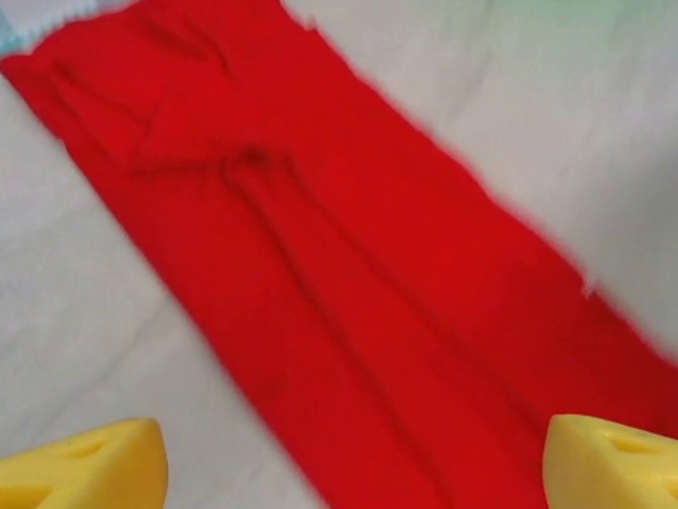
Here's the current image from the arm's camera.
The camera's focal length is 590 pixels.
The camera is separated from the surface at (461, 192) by 44.3 cm.
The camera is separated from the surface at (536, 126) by 48.1 cm.
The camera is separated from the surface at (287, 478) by 35.3 cm.
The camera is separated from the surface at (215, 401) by 37.9 cm.
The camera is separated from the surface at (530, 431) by 35.5 cm.
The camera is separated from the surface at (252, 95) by 49.8 cm.
